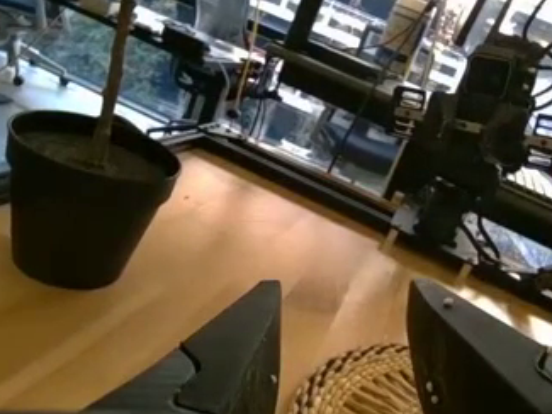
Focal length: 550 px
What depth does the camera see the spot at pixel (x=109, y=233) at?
Somewhere near 36.2 centimetres.
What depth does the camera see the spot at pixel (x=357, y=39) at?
Somewhere near 120.8 centimetres.
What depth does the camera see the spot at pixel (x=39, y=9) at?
Somewhere near 235.6 centimetres.
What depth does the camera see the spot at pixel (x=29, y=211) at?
Somewhere near 35.2 centimetres.
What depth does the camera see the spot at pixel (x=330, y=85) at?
Somewhere near 106.2 centimetres.
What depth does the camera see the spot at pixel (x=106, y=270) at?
Somewhere near 38.5 centimetres.
